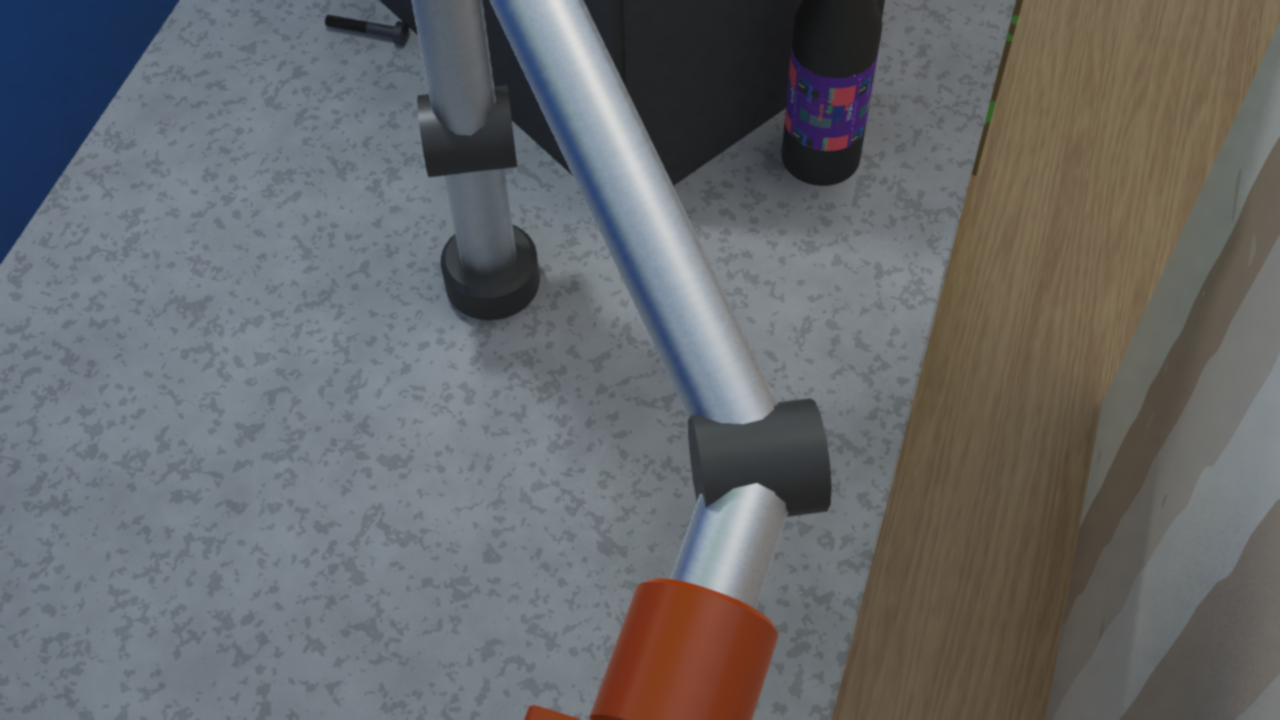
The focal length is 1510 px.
Can you tell me which is farther away, the surface at column 987, row 177 or the bolt at column 371, row 28? Answer in a sentence.
=> Looking at the surface at column 987, row 177 and the bolt at column 371, row 28, the one further back is the surface at column 987, row 177.
Can you tell me which is farther away, the surface at column 447, row 136 or the surface at column 262, row 209? Answer in a sentence.
=> Looking at the surface at column 447, row 136 and the surface at column 262, row 209, the one further back is the surface at column 262, row 209.
Can you tell me which is farther away, the surface at column 1161, row 121 or the surface at column 1140, row 557? Answer in a sentence.
=> Looking at the surface at column 1161, row 121 and the surface at column 1140, row 557, the one further back is the surface at column 1161, row 121.
Can you tell me which is farther away, the surface at column 765, row 500 or the surface at column 705, row 53? Answer in a sentence.
=> Looking at the surface at column 765, row 500 and the surface at column 705, row 53, the one further back is the surface at column 705, row 53.
distance the bolt at column 371, row 28 and the surface at column 1161, row 121
Answer in a sentence.
=> Measured point to point, the bolt at column 371, row 28 and the surface at column 1161, row 121 are 1318 millimeters apart.
